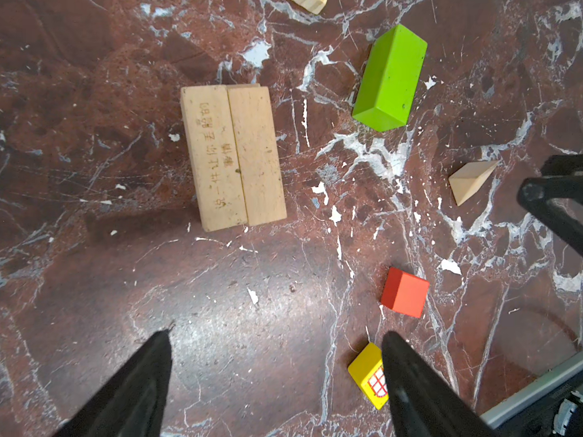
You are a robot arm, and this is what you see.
[request] gripper right or left of the red cube located at x=403, y=298?
1: left
2: right
[reply] 1: left
[request] To line up with the lime-green bar, should the gripper head left or head right?
1: right
2: left
[reply] 1: right
[request] Are the robot's fingers to the right of the yellow patterned cube located at x=366, y=368?
1: Yes
2: No
[reply] 2: No
[request] In the picture, does the path from the yellow patterned cube located at x=366, y=368 to the lime-green bar go down or up?
1: down
2: up
[reply] 2: up
[request] Should the yellow patterned cube located at x=366, y=368 go down or up in the frame in order to reach the red cube located at x=403, y=298?
1: down
2: up
[reply] 2: up
